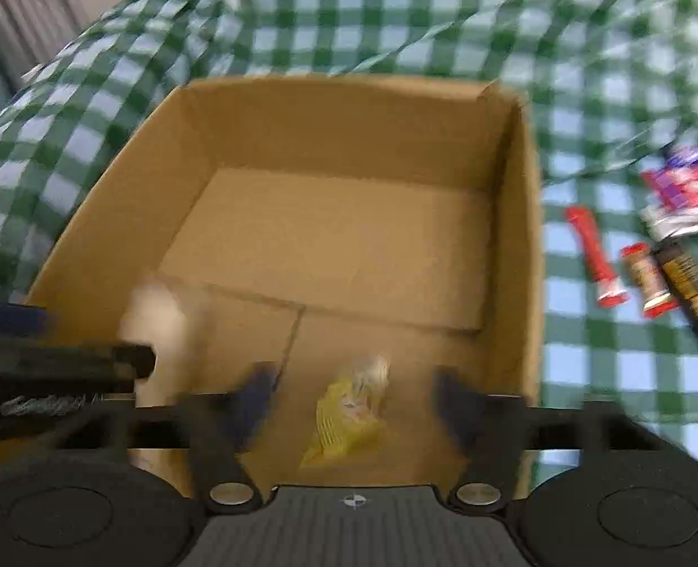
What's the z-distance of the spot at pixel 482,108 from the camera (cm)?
I'd estimate 26.3cm.
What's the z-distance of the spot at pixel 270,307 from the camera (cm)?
I'd estimate 30.2cm.
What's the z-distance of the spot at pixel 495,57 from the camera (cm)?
I'd estimate 38.0cm.
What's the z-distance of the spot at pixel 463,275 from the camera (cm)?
I'd estimate 29.3cm.
